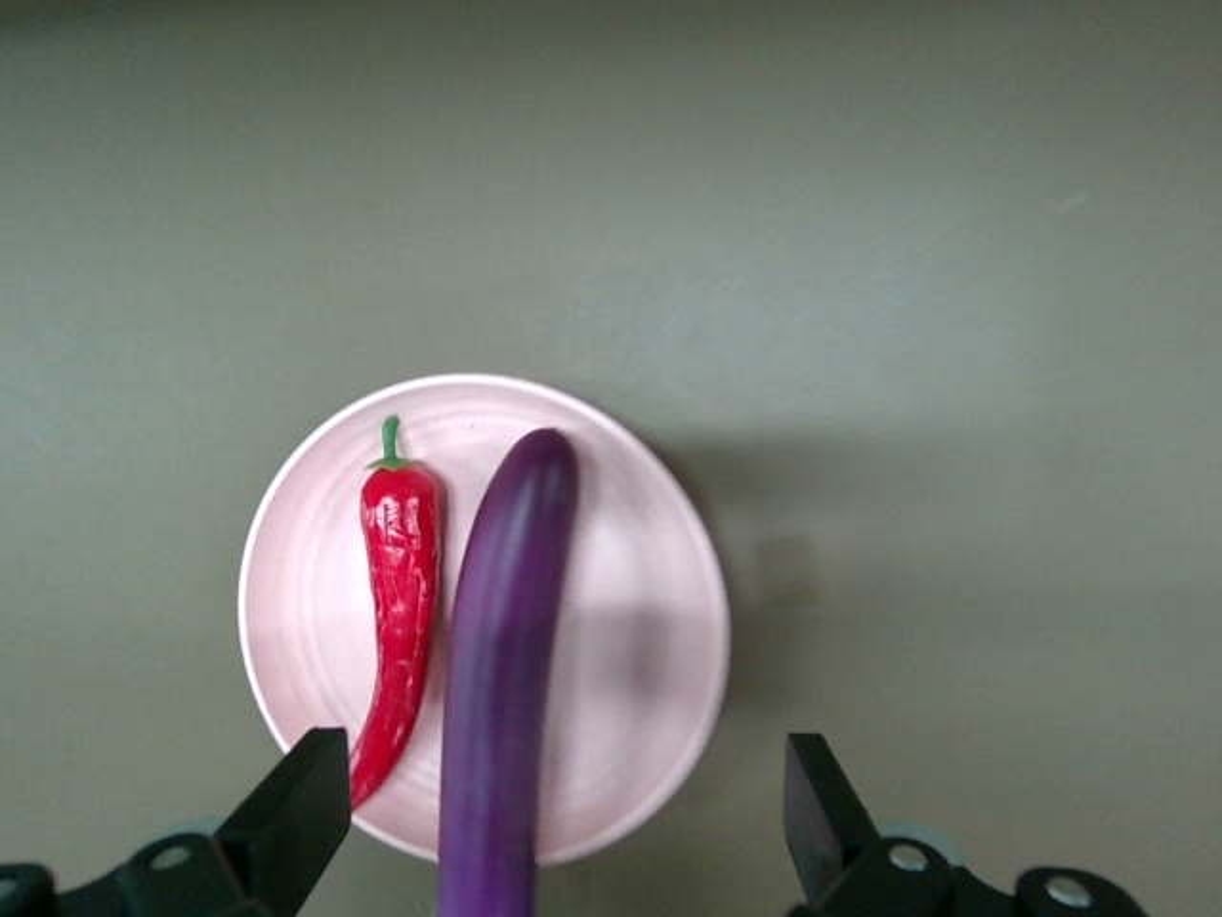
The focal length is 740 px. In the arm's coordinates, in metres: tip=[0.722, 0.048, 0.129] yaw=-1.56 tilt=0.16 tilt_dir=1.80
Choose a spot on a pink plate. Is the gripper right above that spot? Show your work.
Pink plate: pixel (642, 639)
Spot straight below the gripper: (641, 584)
Gap right in the image ≈ 0.000 m
Gap up in the image ≈ -0.023 m
Image right, in the arm's axes = (cos(yaw), sin(yaw)) = (cos(-1.56), sin(-1.56)) = (0.011, -1.000)
Image up, in the arm's axes = (-sin(yaw), cos(yaw)) = (1.000, 0.011)
Move = gap right × image right + gap up × image up = 0.000 × (0.011, -1.000) + (-0.023) × (1.000, 0.011) = (-0.023, 0.000) m
Target = tip + move = (0.722, 0.048) + (-0.023, 0.000) = (0.699, 0.048) m
Distance to move = √((-0.023)² + 0.000²) = 0.023 m
Lined up (within 0.02 m)? 0.023 ≥ 0.02, so no
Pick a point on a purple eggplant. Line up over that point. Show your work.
Purple eggplant: pixel (510, 577)
Spot straight below the gripper: (641, 584)
Gap right in the image ≈ -0.043 m
Gap up in the image ≈ 0.010 m
Image right, in the arm's axes = (cos(yaw), sin(yaw)) = (cos(-1.56), sin(-1.56)) = (0.011, -1.000)
Image up, in the arm's axes = (-sin(yaw), cos(yaw)) = (1.000, 0.011)
Move = gap right × image right + gap up × image up = -0.043 × (0.011, -1.000) + 0.010 × (1.000, 0.011) = (0.010, 0.043) m
Target = tip + move = (0.722, 0.048) + (0.010, 0.043) = (0.732, 0.091) m
Distance to move = √(0.010² + 0.043²) = 0.044 m
Already lined up (within 0.02 m)? 0.044 ≥ 0.02, so no
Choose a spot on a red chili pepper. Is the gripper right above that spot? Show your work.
Red chili pepper: pixel (401, 495)
Spot straight below the gripper: (641, 584)
Gap right in the image ≈ -0.091 m
Gap up in the image ≈ 0.037 m
Image right, in the arm's axes = (cos(yaw), sin(yaw)) = (cos(-1.56), sin(-1.56)) = (0.011, -1.000)
Image up, in the arm's axes = (-sin(yaw), cos(yaw)) = (1.000, 0.011)
Move = gap right × image right + gap up × image up = -0.091 × (0.011, -1.000) + 0.037 × (1.000, 0.011) = (0.036, 0.091) m
Target = tip + move = (0.722, 0.048) + (0.036, 0.091) = (0.758, 0.139) m
Distance to move = √(0.036² + 0.091²) = 0.098 m
Lined up (within 0.02 m)? 0.098 ≥ 0.02, so no
